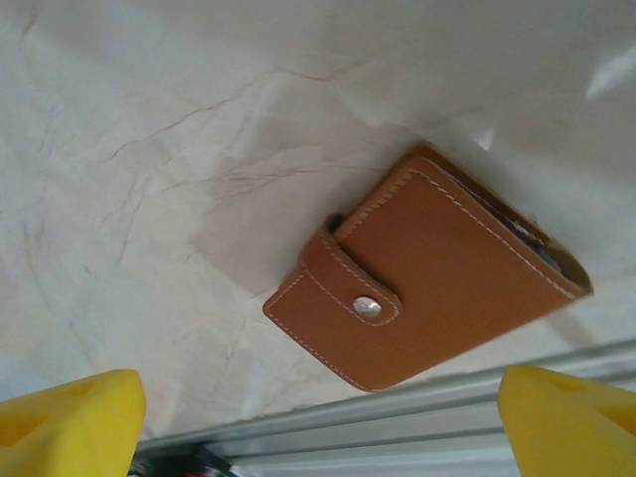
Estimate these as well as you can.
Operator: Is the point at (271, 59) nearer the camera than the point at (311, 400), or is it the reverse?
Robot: the point at (271, 59)
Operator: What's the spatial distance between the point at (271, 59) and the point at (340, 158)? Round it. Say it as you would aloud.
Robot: four centimetres
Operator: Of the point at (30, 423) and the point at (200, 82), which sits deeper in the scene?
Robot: the point at (200, 82)
